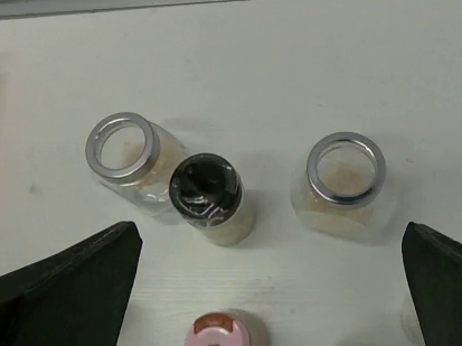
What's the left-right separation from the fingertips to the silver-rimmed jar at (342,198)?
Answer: right 6.2 centimeters
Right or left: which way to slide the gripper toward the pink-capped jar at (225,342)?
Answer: left
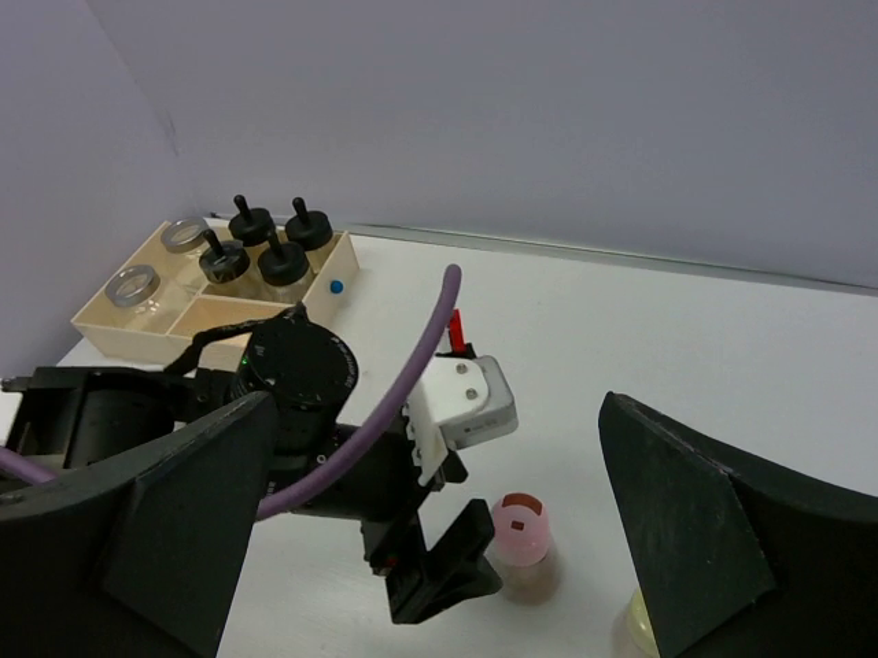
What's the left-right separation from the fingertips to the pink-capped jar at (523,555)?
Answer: right 6.7 centimeters
